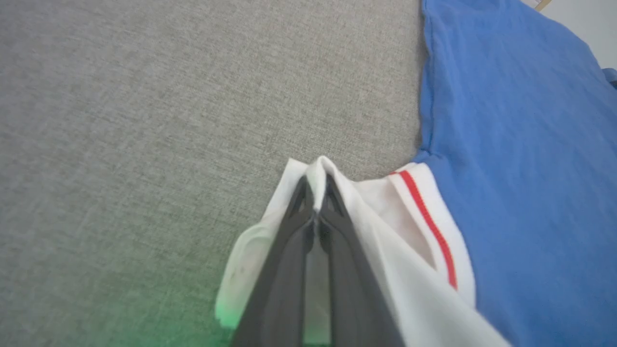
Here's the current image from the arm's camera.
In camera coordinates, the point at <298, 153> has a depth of 10.3 centimetres.
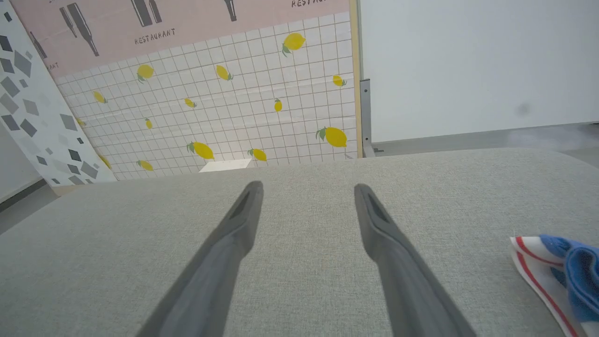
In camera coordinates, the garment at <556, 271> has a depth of 17.1 centimetres.
